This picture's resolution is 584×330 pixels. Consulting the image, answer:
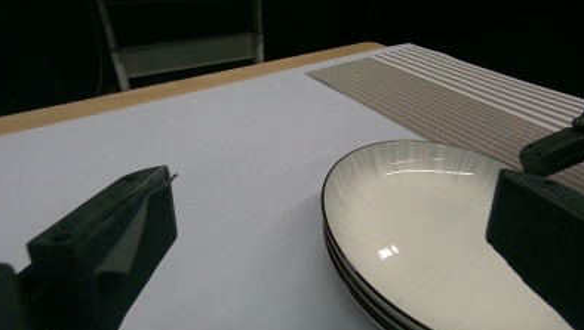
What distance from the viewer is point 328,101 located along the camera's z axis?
438 millimetres

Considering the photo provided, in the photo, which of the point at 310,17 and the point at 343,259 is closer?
the point at 343,259

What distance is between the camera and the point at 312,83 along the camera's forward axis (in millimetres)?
485

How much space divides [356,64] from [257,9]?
1361 mm

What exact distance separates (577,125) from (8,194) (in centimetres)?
45.7

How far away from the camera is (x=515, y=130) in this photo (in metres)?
0.386

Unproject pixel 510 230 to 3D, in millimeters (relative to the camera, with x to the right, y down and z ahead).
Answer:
(56, 17, 81)

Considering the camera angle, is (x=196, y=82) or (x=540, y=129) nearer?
(x=540, y=129)

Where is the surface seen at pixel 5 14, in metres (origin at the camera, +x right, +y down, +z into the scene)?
(-1.054, -0.556, 1.197)

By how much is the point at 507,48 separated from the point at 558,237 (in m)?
0.869

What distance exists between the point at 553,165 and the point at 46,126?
49.4 centimetres

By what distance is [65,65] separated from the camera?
1444 mm

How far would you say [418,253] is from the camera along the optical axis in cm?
22.9

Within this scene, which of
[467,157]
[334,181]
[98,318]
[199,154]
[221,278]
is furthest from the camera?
[199,154]

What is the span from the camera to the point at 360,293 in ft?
0.567

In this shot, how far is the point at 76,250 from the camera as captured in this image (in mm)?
57

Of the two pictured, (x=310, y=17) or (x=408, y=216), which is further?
(x=310, y=17)

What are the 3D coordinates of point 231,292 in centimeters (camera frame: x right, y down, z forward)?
(-3.9, 8.3, 21.0)

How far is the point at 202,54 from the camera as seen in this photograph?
170.6 centimetres

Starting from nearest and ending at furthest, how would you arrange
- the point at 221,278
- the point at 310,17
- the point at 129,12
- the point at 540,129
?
the point at 221,278 → the point at 540,129 → the point at 129,12 → the point at 310,17

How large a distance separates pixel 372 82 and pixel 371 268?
351 mm

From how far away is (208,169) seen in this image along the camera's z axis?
0.313 meters

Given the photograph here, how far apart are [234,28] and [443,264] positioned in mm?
1770
